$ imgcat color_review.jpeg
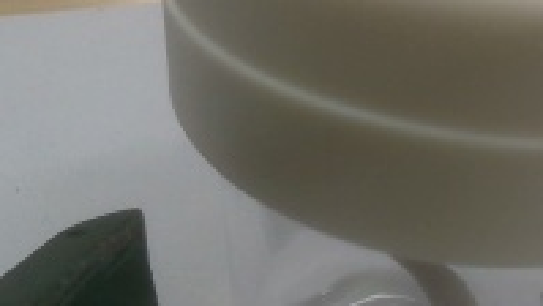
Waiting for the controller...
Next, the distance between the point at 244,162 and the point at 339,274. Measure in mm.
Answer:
The straight-line distance between the point at 244,162 and the point at 339,274 is 115 mm.
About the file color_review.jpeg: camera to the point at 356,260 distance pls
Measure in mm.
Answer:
From where the picture was taken, the point at 356,260 is about 179 mm away.
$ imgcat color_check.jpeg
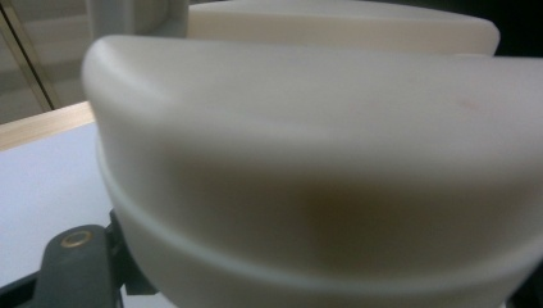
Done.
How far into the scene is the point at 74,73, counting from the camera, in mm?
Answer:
Relative to the camera, the point at 74,73 sits at a depth of 1150 mm.
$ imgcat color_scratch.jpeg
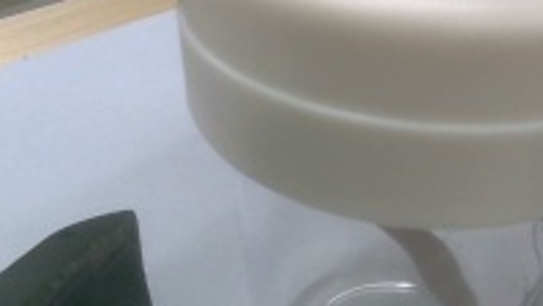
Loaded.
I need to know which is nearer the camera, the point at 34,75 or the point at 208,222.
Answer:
Of the point at 34,75 and the point at 208,222, the lower depth value goes to the point at 208,222.
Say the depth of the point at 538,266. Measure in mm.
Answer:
From where the picture was taken, the point at 538,266 is about 181 mm away.
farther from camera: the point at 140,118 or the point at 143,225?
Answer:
Comparing the point at 143,225 and the point at 140,118, the more distant object is the point at 140,118.
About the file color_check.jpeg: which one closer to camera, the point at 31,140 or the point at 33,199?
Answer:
Of the point at 31,140 and the point at 33,199, the lower depth value goes to the point at 33,199.
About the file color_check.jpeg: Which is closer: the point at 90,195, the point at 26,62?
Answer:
The point at 90,195 and the point at 26,62 differ in depth, and the closer of them is the point at 90,195.
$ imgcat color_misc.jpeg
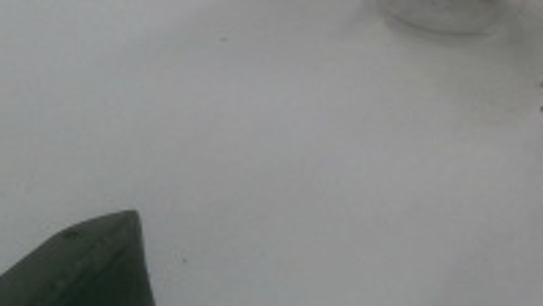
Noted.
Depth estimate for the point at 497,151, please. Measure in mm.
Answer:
The distance between the lens and the point at 497,151 is 195 mm.
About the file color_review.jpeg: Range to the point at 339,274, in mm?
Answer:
Seen from the camera, the point at 339,274 lies at a depth of 174 mm.
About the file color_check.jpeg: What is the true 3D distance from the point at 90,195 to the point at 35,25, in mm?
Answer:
The point at 90,195 and the point at 35,25 sit about 1211 mm from each other.
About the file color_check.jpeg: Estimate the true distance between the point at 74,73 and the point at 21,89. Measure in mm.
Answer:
The estimated distance from the point at 21,89 to the point at 74,73 is 188 mm.
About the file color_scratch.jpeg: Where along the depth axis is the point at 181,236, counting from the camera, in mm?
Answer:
From the lens, the point at 181,236 is about 203 mm away.
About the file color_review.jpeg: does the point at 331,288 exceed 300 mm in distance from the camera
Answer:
Nope
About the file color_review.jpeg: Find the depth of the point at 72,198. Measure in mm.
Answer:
In camera coordinates, the point at 72,198 has a depth of 205 mm.
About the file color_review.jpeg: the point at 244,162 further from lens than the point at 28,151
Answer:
Nope
